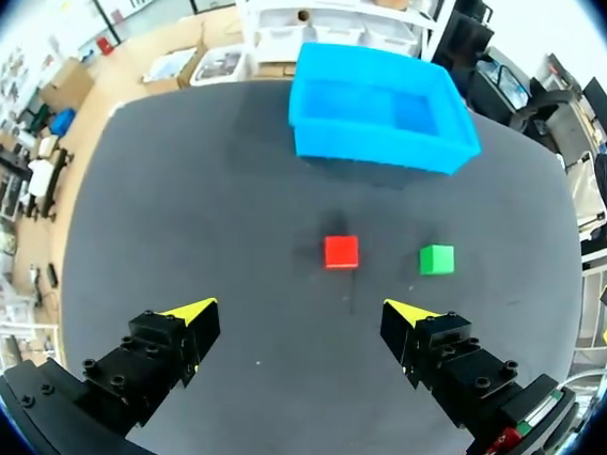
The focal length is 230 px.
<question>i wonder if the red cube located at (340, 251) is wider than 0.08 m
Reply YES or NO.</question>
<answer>NO</answer>
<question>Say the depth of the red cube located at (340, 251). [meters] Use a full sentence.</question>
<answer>Measured from the camera, the red cube located at (340, 251) is 0.211 m away.</answer>
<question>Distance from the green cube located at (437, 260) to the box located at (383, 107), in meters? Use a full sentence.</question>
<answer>Measured in 3D, the distance from the box to the green cube located at (437, 260) is 0.232 m.</answer>
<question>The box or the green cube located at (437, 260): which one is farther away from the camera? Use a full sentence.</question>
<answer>Of the box and the green cube located at (437, 260), the camera is farther from the box.</answer>
